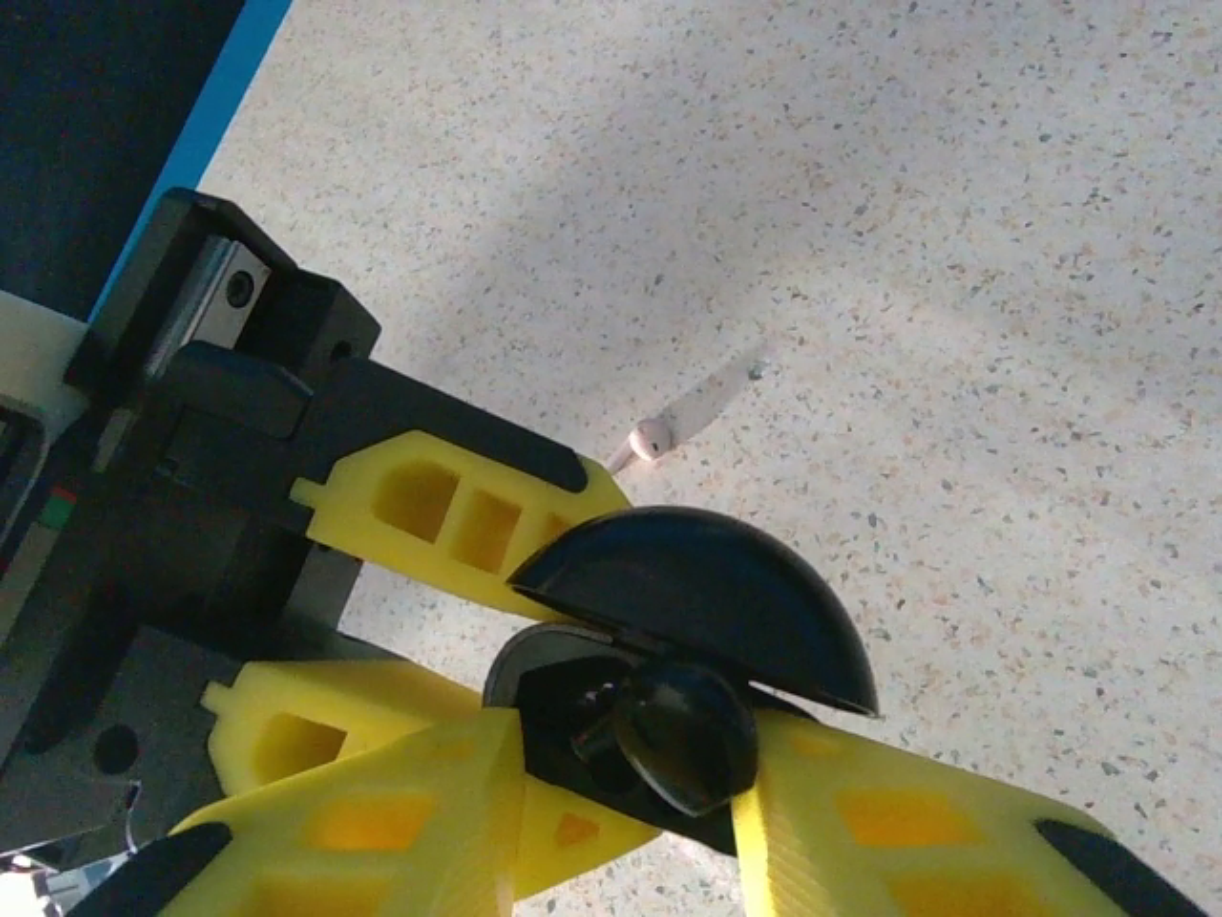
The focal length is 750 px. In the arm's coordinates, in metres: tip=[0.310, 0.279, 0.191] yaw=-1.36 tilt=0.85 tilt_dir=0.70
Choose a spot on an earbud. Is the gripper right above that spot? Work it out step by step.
Earbud: at (652, 438)
Going straight down, the gripper lands at: (625, 744)
Offset right in the picture ≈ -0.077 m (measured parallel to the ground, though from here the point appears right of the landing spot)
Offset up in the picture ≈ 0.097 m
Picture right, in the arm's axes = (cos(yaw), sin(yaw)) = (cos(-1.36), sin(-1.36)) = (0.209, -0.978)
Picture up, in the arm's axes = (-sin(yaw), cos(yaw)) = (0.978, 0.209)
Move = offset right × picture right + offset up × picture up = -0.077 × (0.209, -0.978) + 0.097 × (0.978, 0.209) = (0.079, 0.096) m
Target = tip + move = (0.310, 0.279) + (0.079, 0.096) = (0.389, 0.375) m
Length of the move = √(0.079² + 0.096²) = 0.124 m
Lined up (within 0.02 m)? 0.124 ≥ 0.02, so no
